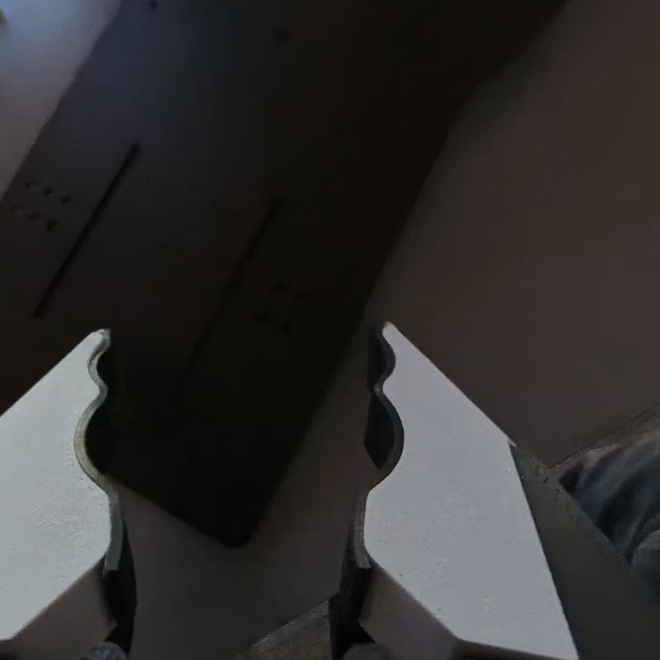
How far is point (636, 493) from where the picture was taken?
19.2cm

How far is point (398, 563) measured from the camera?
71 millimetres

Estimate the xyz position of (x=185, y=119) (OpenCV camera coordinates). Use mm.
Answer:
(-53, -71, 180)

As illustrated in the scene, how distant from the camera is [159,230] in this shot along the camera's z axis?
16.5 cm

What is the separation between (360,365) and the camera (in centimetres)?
15.3

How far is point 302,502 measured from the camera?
138 millimetres

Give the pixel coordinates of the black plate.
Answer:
(231, 174)

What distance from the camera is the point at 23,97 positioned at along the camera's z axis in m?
0.191

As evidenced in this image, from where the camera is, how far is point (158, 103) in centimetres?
18.3

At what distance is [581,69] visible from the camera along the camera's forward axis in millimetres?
192

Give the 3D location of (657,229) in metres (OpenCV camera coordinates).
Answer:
(0.089, -0.026, 0.169)
